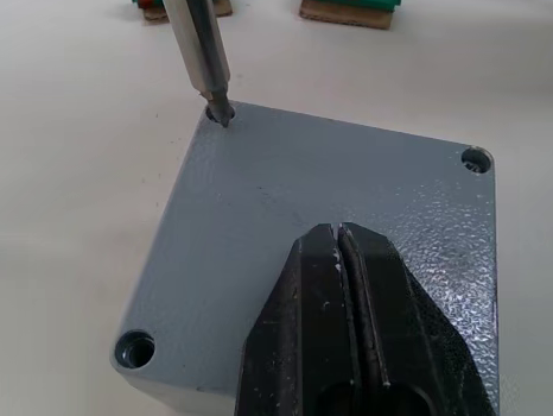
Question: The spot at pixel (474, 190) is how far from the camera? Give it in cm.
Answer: 11.2 cm.

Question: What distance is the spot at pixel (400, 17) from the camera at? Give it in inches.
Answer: 8.9 in.

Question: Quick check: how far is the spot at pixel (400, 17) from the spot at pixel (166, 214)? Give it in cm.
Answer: 17.6 cm.

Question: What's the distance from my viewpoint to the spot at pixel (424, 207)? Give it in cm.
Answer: 10.8 cm.

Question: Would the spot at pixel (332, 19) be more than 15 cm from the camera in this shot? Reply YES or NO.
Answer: YES.

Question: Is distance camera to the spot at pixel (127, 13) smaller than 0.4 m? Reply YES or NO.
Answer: YES.

